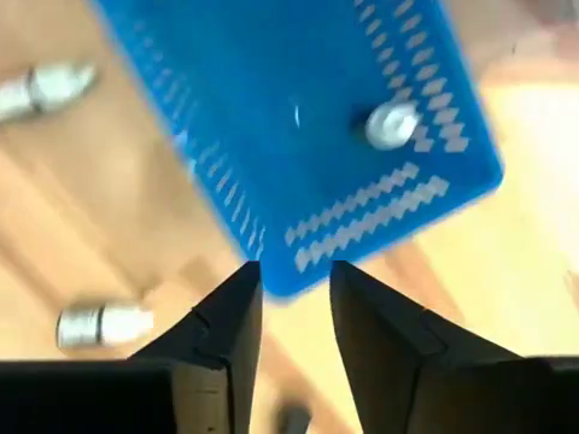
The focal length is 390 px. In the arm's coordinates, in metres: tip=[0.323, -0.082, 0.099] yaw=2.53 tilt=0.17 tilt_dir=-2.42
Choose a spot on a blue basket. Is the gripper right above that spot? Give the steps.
Blue basket: at (267, 71)
Going straight down, the gripper lands at: (280, 213)
Offset right in the picture ≈ -0.007 m
Offset up in the picture ≈ 0.073 m
Picture right, in the arm's axes = (cos(yaw), sin(yaw)) = (cos(2.53), sin(2.53)) = (-0.819, 0.574)
Picture up, in the arm's axes = (-sin(yaw), cos(yaw)) = (-0.574, -0.819)
Move = offset right * picture right + offset up * picture up = -0.007 * (-0.819, 0.574) + 0.073 * (-0.574, -0.819) = (-0.036, -0.064) m
New position = tip + move = (0.323, -0.082) + (-0.036, -0.064) = (0.287, -0.146) m
Distance to move = sqrt((-0.036)^2 + (-0.064)^2) = 0.073 m
Lined up (within 0.02 m)? 0.073 >= 0.02, so no
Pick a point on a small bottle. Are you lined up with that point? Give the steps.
Small bottle: at (109, 323)
Going straight down, the gripper lands at: (280, 213)
Offset right in the picture ≈ -0.091 m
Offset up in the picture ≈ -0.055 m
Picture right, in the arm's axes = (cos(yaw), sin(yaw)) = (cos(2.53), sin(2.53)) = (-0.819, 0.574)
Picture up, in the arm's axes = (-sin(yaw), cos(yaw)) = (-0.574, -0.819)
Move = offset right * picture right + offset up * picture up = -0.091 * (-0.819, 0.574) + (-0.055) * (-0.574, -0.819) = (0.106, -0.007) m
New position = tip + move = (0.323, -0.082) + (0.106, -0.007) = (0.429, -0.089) m
Distance to move = sqrt(0.106^2 + (-0.007)^2) = 0.106 m
Lined up (within 0.02 m)? 0.106 >= 0.02, so no
